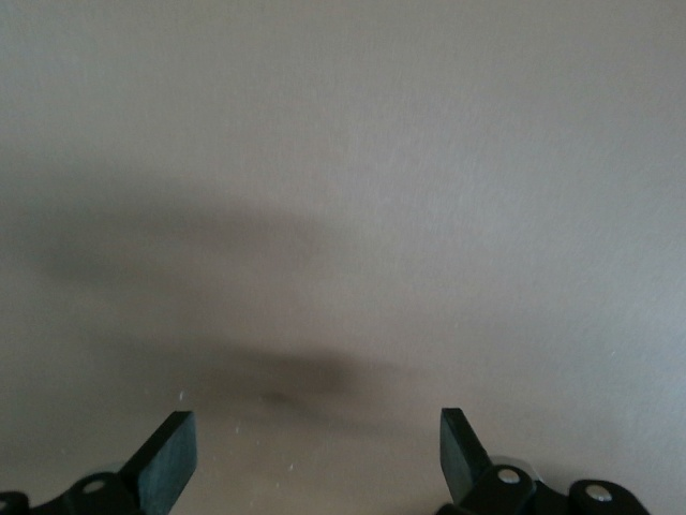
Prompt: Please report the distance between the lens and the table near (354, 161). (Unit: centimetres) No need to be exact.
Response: ~19cm

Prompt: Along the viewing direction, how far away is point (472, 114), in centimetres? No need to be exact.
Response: ~19cm

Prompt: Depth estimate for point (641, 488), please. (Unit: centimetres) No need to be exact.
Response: ~23cm

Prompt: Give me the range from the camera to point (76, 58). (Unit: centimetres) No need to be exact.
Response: ~17cm

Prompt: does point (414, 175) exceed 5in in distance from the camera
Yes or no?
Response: yes

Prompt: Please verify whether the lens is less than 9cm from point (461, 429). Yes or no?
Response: no

